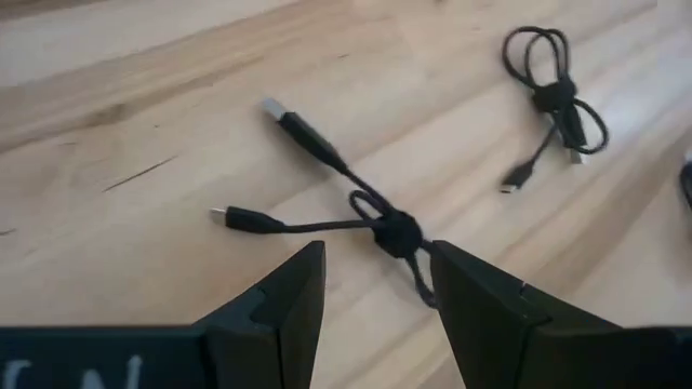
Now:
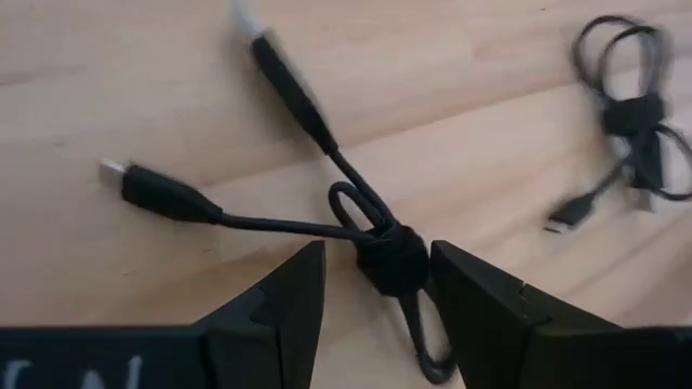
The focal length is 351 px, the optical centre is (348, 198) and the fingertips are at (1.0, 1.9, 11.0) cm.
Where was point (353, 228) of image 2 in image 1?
[369, 218]
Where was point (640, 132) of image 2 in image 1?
[560, 107]
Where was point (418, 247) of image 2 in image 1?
[413, 224]
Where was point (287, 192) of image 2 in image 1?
[320, 202]
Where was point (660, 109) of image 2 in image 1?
[572, 87]
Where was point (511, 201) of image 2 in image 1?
[473, 176]
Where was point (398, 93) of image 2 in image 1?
[379, 119]
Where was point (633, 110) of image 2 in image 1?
[552, 91]
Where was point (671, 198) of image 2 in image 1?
[589, 152]
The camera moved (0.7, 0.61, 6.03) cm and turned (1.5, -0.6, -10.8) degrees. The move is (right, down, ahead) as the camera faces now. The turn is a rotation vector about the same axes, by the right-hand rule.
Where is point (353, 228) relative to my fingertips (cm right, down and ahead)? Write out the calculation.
Match in image 1: (369, 218)
Lens distortion: small, but the shift is too small to rely on once the turn is undone
Depth ≈ 11.8 cm
Right of the camera = (x - centre x) * depth / focal length = (353 - 348) * 11.8 / 351 = 0.2 cm
Down from the camera = (y - centre y) * depth / focal length = (228 - 198) * 11.8 / 351 = 1.0 cm
From the fingertips = (right, down, depth) - fingertips = (0.2, 1.0, 11.8) - (1.0, 1.9, 11.0) = (-0.8, -0.9, 0.8) cm
Would the fingertips close on that exact spot? maybe
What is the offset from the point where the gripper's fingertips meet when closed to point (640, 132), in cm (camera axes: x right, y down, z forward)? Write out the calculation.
Match in image 1: (560, 107)
Lens distortion: small
Without the rotation = (560, 107) rotated by (-1.5, 0.6, 10.8) degrees = (576, 158)
Parallax in x = 576 - 640 = -64 px
Pixels from centre = 576 - 348 = 228 px
Depth = (focal length * move right - pixels from centre * move ahead) / parallax = (351 * 0.7 - 228 * 6.03) / (-64) = (245.7 - 1374.84) / (-64) = -1129.14 / (-64) = 17.6 cm
Right of the camera = (x - centre x) * depth / focal length = (640 - 348) * 17.6 / 351 = 14.6 cm
Down from the camera = (y - centre y) * depth / focal length = (132 - 198) * 17.6 / 351 = -3.3 cm
From the fingertips = (right, down, depth) - fingertips = (14.6, -3.3, 17.6) - (1.0, 1.9, 11.0) = (13.6, -5.2, 6.6) cm
Would the fingertips close on that exact spot? no
